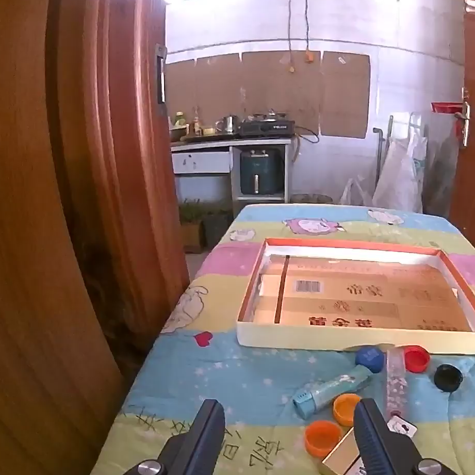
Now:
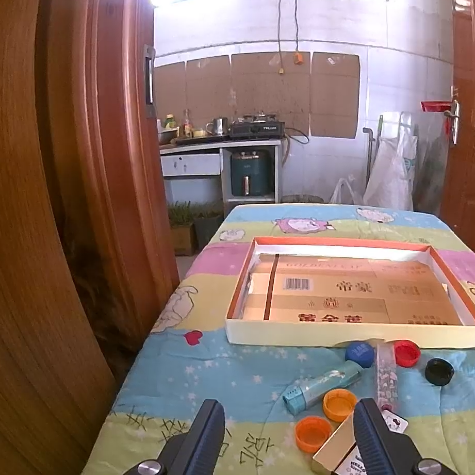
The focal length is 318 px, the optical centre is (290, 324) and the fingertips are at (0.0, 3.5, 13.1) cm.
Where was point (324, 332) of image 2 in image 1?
[334, 336]
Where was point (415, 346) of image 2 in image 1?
[425, 351]
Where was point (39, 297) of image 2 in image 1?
[50, 298]
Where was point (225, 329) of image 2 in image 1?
[236, 331]
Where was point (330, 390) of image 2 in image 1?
[340, 394]
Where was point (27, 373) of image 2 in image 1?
[37, 374]
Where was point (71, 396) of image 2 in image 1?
[82, 397]
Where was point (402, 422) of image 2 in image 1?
[411, 428]
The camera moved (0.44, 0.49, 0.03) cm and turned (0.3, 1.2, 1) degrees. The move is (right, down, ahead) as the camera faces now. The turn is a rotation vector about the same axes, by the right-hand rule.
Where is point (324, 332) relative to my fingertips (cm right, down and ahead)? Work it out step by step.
Match in image 1: (334, 336)
Lens distortion: small
Corrected for the turn = (334, 336) rotated by (-0.3, -1.2, -1) degrees = (327, 337)
Disparity in y = 337 - 332 = 5 px, too small to triangulate
Depth by eye: about 32.7 cm
Right of the camera = (x - centre x) * depth / focal length = (324 - 290) * 32.7 / 318 = 3.5 cm
Down from the camera = (y - centre y) * depth / focal length = (332 - 324) * 32.7 / 318 = 0.8 cm
Offset = (right, down, depth) - fingertips = (3.5, 0.8, 32.7) - (0.0, 3.5, 13.1) = (3.5, -2.7, 19.6) cm
Between the fingers? no
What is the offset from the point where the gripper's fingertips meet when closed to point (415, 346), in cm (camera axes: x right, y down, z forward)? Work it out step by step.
Match in image 1: (425, 351)
Lens distortion: small
Corrected for the turn = (425, 351) rotated by (-0.3, -1.2, -1) degrees = (418, 350)
Disparity in y = 350 - 346 = 4 px, too small to triangulate
Depth by eye: about 32.0 cm
Right of the camera: about 13.4 cm
Down from the camera: about 2.4 cm
Offset = (right, down, depth) - fingertips = (13.4, 2.4, 32.0) - (0.0, 3.5, 13.1) = (13.4, -1.1, 18.9) cm
Between the fingers? no
